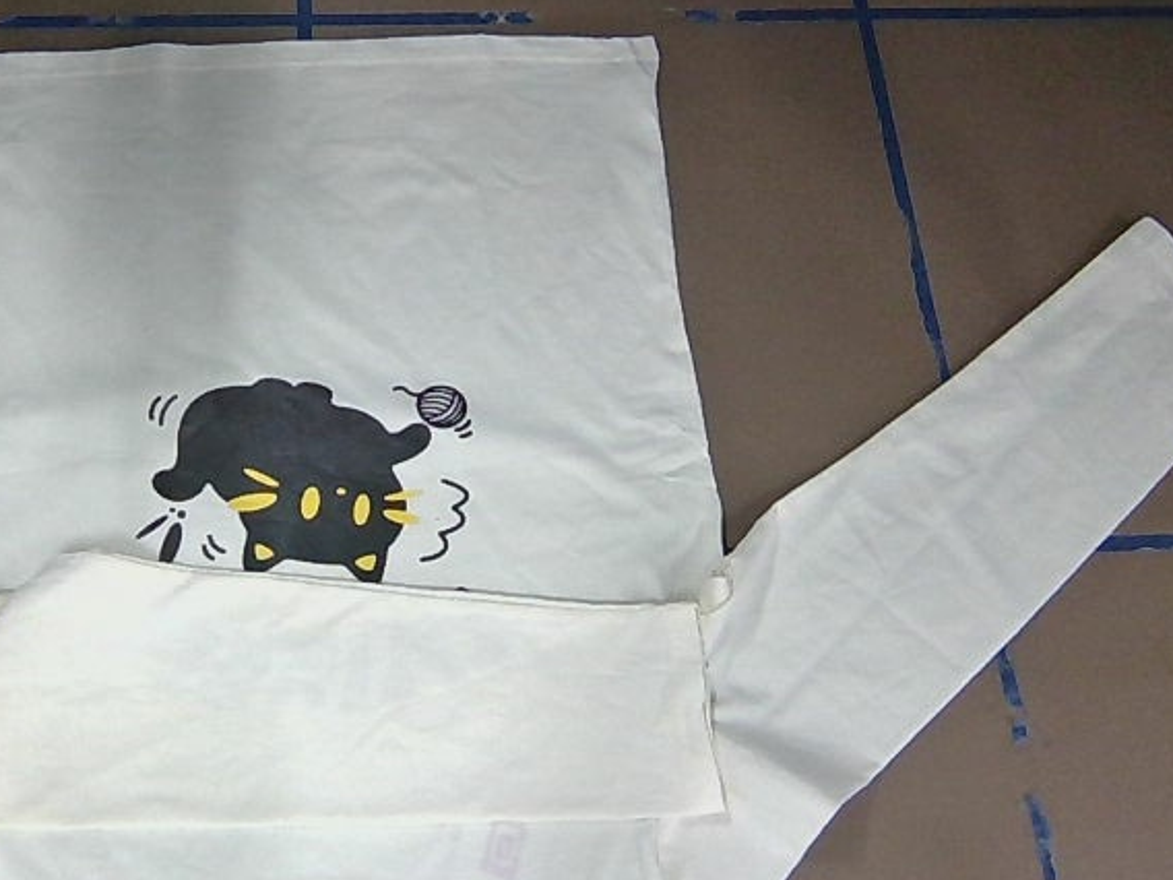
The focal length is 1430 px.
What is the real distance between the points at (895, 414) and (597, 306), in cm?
19.6
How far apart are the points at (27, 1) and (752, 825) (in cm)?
71.3
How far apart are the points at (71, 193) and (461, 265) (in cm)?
25.8
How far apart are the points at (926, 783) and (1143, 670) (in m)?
0.153
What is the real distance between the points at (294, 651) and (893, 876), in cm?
35.0
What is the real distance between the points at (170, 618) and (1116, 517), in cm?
57.1
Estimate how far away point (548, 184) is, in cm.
94.8
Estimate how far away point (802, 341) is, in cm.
91.4
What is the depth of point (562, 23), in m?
1.012
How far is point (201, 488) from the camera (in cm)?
85.0
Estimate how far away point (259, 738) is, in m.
0.785
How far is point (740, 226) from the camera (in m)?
0.945
